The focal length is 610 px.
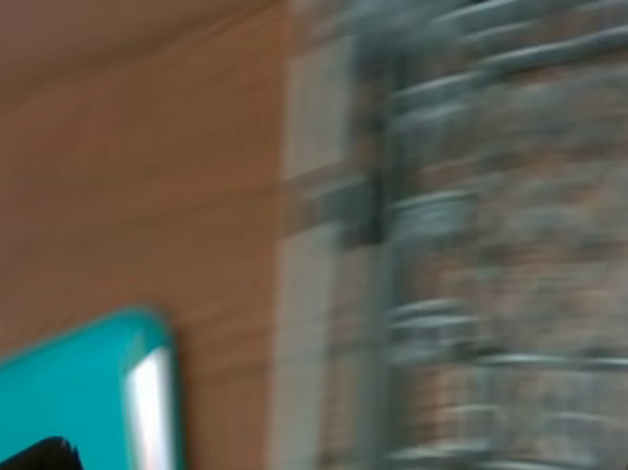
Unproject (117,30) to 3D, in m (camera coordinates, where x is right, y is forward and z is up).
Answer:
(-0.184, 0.587, 0.192)

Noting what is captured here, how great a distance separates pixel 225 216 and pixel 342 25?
0.20m

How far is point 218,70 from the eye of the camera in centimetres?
51.9

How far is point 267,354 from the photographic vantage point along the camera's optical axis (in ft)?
1.37

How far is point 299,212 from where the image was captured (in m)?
0.43

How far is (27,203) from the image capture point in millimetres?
649

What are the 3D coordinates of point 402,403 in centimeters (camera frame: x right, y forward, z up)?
(4.9, 33.4, -9.4)

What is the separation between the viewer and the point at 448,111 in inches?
13.81

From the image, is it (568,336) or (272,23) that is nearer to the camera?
(568,336)

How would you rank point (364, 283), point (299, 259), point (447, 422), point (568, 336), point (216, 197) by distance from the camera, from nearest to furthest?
point (568, 336)
point (447, 422)
point (364, 283)
point (299, 259)
point (216, 197)

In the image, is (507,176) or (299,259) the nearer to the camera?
(507,176)

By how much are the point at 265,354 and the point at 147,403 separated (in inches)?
4.14

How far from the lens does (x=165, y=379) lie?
0.46 metres

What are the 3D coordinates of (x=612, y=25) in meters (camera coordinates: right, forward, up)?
(0.151, 0.300, 0.106)

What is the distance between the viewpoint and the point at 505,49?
330 mm

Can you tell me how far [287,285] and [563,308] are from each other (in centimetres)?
18.8

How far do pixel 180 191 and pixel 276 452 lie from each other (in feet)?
0.75

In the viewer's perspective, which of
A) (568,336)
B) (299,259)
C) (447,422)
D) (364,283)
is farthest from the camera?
(299,259)

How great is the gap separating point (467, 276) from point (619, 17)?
0.506 feet

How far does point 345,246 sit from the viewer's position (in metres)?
0.36

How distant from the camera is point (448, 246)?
342 mm

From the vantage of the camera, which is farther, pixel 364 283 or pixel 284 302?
pixel 284 302

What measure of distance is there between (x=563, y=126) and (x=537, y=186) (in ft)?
0.11
